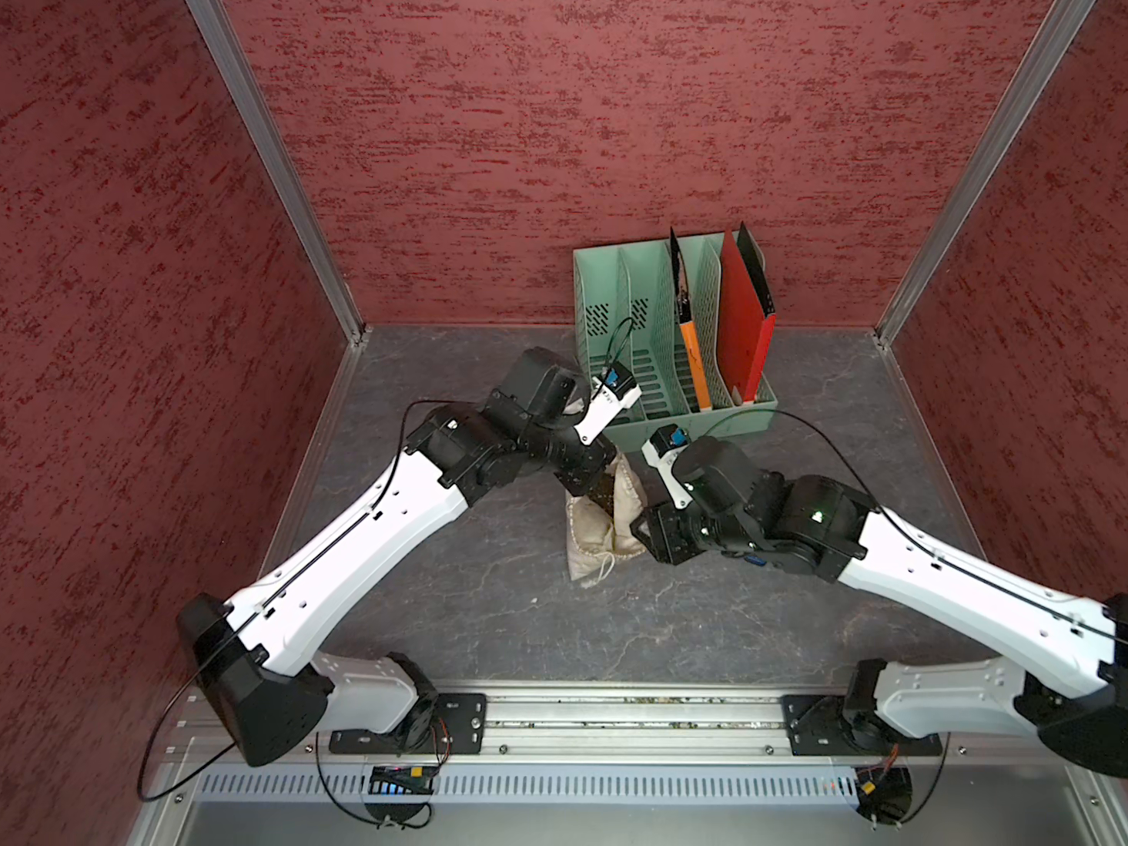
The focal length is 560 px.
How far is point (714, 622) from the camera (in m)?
0.845
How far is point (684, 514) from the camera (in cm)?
61.7
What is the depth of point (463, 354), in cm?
119.0
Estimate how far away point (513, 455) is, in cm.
50.0
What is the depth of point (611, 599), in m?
0.865
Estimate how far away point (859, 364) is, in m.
1.190
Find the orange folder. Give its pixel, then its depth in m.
(678, 264), 0.902 m
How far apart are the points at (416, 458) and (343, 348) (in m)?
0.899
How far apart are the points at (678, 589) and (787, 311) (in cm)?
67.1
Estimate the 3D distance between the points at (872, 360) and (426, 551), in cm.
96.7
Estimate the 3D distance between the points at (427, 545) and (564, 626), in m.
0.262
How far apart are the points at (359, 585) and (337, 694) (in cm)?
14.1
